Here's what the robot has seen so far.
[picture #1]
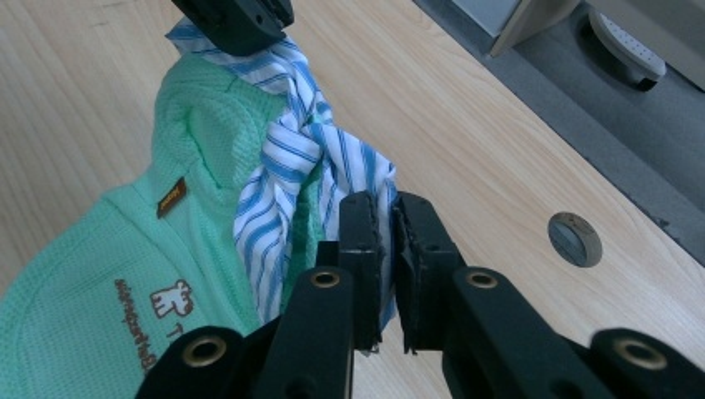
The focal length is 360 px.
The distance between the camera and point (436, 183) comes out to 0.295 metres.
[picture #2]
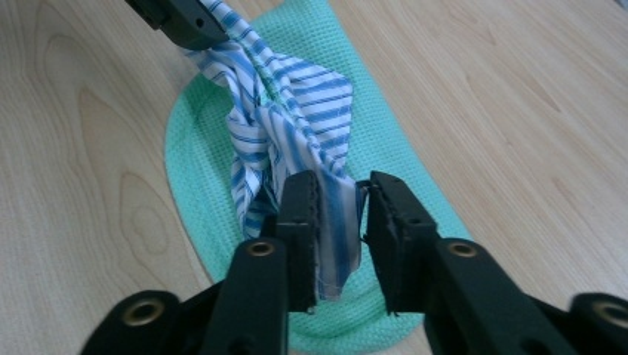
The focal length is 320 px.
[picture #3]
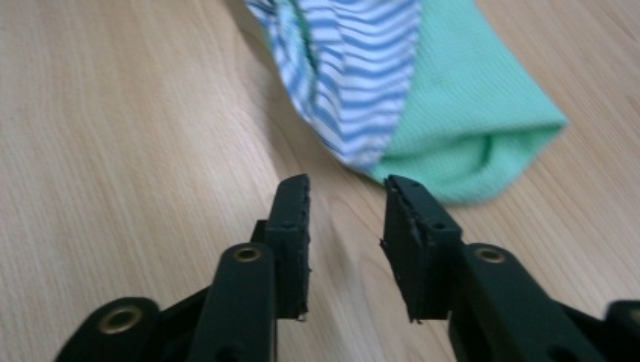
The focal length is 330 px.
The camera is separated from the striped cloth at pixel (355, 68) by 0.147 metres.
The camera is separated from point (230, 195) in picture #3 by 0.133 metres.
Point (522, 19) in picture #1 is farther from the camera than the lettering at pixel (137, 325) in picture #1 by 0.984 metres.
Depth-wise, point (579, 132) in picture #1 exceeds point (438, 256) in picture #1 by 1.103 metres.
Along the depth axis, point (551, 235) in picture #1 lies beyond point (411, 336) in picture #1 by 0.216 metres.
